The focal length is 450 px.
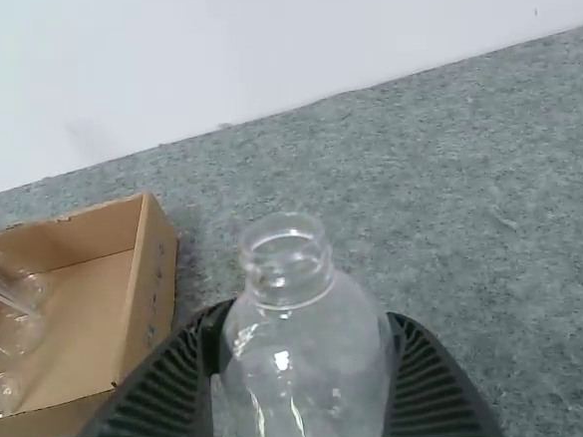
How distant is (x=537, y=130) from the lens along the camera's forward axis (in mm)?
352

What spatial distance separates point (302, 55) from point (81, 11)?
0.677ft

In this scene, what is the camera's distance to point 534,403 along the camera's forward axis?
8.61 inches

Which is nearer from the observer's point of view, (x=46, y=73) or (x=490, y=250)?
(x=490, y=250)

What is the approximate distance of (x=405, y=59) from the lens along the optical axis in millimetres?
472

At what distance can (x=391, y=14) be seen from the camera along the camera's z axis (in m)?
0.441

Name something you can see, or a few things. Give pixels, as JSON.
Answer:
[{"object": "clear bottle", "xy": [290, 316]}, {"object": "box", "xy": [92, 286]}]

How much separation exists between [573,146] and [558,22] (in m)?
0.207

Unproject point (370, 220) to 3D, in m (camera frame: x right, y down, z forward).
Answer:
(0.058, 0.002, 0.329)

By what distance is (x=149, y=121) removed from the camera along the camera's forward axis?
0.508 meters

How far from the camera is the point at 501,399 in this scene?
0.735 ft

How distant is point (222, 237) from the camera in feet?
1.198

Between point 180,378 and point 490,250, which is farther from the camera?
point 490,250

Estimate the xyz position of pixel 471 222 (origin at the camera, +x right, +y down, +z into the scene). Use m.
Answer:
(0.124, 0.003, 0.305)

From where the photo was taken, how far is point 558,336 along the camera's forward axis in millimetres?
237

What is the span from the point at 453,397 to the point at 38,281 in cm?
38.3

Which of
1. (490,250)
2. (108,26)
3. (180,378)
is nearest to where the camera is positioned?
(180,378)

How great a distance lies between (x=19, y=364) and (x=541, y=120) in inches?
17.24
